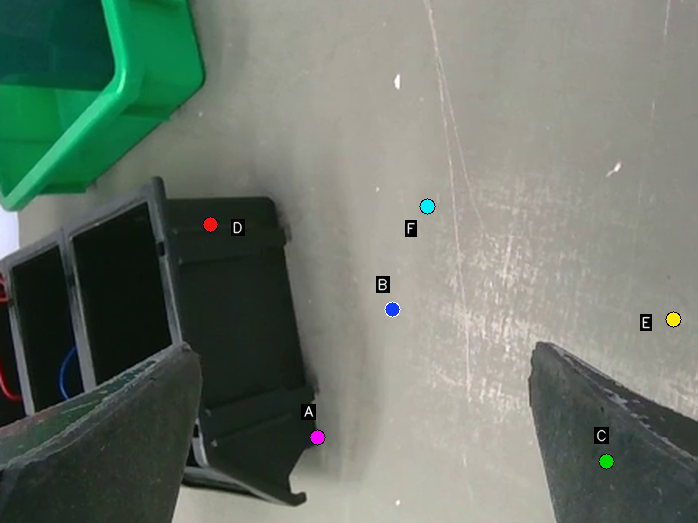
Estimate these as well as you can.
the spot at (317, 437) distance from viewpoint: 35 centimetres.
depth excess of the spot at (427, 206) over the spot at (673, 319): 7 centimetres.
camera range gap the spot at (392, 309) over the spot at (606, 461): 21 centimetres.
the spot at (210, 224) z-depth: 32 centimetres.
